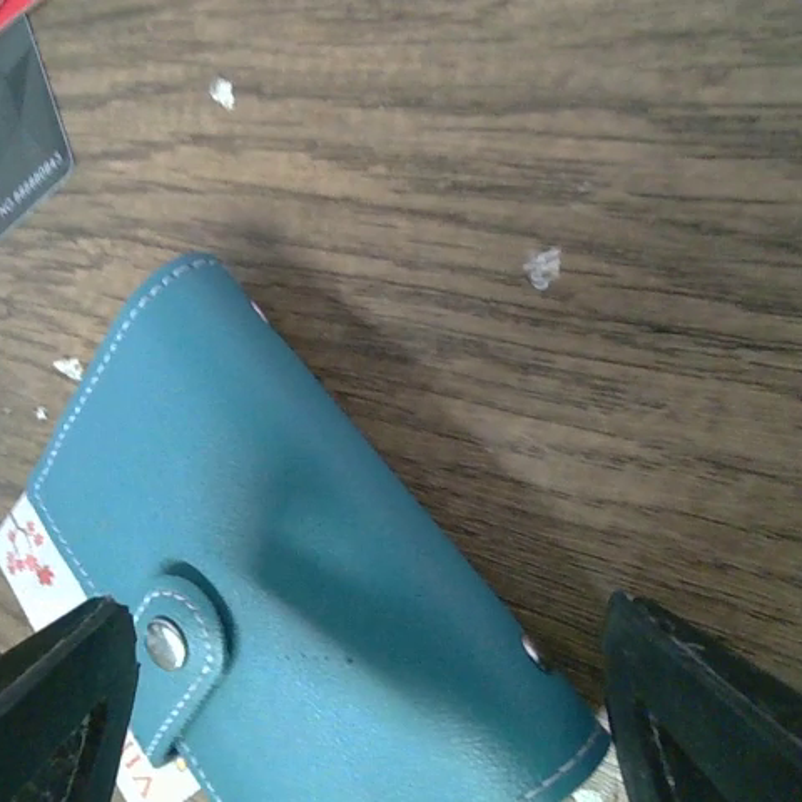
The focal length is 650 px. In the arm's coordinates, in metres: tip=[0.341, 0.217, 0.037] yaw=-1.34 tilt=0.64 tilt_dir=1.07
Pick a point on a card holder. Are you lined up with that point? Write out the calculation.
Card holder: at (329, 659)
Spot straight below the gripper: (379, 628)
Error right in the image ~ -0.009 m
Error up in the image ~ -0.006 m
Image right, in the arm's axes = (cos(yaw), sin(yaw)) = (cos(-1.34), sin(-1.34)) = (0.229, -0.973)
Image up, in the arm's axes = (-sin(yaw), cos(yaw)) = (0.973, 0.229)
Move = error right * image right + error up * image up = -0.009 * (0.229, -0.973) + (-0.006) * (0.973, 0.229) = (-0.008, 0.007) m
Goal = tip + move = (0.341, 0.217) + (-0.008, 0.007) = (0.333, 0.224) m
Distance to move = sqrt((-0.008)**2 + 0.007**2) = 0.011 m
Lined up (within 0.02 m)? 0.011 < 0.02, so yes
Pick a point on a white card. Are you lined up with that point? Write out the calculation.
White card: at (44, 583)
Spot straight below the gripper: (379, 628)
Error right in the image ~ -0.109 m
Error up in the image ~ -0.015 m, after correcting for the viewing angle (in raw pixels, the point is above the landing spot)
Image right, in the arm's axes = (cos(yaw), sin(yaw)) = (cos(-1.34), sin(-1.34)) = (0.229, -0.973)
Image up, in the arm's axes = (-sin(yaw), cos(yaw)) = (0.973, 0.229)
Move = error right * image right + error up * image up = -0.109 * (0.229, -0.973) + (-0.015) * (0.973, 0.229) = (-0.040, 0.103) m
Goal = tip + move = (0.341, 0.217) + (-0.040, 0.103) = (0.301, 0.320) m
Distance to move = sqrt((-0.040)**2 + 0.103**2) = 0.110 m
Lined up (within 0.02 m)? 0.110 >= 0.02, so no
